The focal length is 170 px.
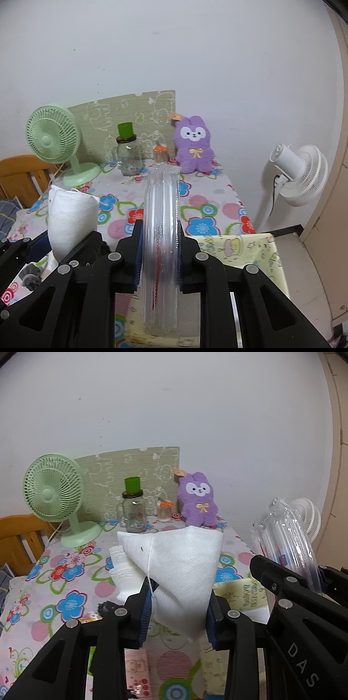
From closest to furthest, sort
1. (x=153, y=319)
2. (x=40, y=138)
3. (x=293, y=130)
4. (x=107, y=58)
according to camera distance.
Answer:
(x=153, y=319)
(x=40, y=138)
(x=107, y=58)
(x=293, y=130)

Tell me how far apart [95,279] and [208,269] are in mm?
52

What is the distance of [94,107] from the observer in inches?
22.94

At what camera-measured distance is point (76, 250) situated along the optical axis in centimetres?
9.3

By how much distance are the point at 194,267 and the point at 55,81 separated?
0.81m

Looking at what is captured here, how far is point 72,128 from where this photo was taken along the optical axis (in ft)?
1.41

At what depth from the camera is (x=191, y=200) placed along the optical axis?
0.45 metres

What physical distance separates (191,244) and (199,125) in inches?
22.10

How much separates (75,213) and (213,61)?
0.67m

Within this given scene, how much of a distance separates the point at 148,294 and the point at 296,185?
2.321 feet

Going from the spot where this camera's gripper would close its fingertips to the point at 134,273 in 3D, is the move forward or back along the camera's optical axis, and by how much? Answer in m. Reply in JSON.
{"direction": "back", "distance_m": 0.060}

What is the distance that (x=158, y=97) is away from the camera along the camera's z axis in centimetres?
58.9

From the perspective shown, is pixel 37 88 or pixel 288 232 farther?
pixel 288 232

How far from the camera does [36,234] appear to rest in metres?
0.33

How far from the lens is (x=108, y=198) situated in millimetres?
474

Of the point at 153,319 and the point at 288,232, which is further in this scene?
the point at 288,232

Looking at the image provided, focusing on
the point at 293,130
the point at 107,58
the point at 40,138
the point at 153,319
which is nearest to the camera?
the point at 153,319

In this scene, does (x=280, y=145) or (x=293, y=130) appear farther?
(x=293, y=130)

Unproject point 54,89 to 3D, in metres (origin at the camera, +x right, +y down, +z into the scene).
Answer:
(-0.507, -0.385, 0.513)

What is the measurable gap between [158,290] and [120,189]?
0.46 metres

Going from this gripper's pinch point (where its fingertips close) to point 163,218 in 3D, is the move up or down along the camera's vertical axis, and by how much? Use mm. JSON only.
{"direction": "up", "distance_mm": 20}

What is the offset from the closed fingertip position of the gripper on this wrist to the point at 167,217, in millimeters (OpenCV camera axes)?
(9, -21, -42)

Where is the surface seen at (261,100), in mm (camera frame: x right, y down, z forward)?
(389, -322, 594)

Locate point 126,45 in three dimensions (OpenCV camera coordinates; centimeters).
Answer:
(-16.4, -49.7, 46.7)

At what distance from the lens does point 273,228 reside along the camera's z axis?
1043 millimetres

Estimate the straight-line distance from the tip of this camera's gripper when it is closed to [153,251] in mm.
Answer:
48

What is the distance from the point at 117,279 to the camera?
0.201 ft
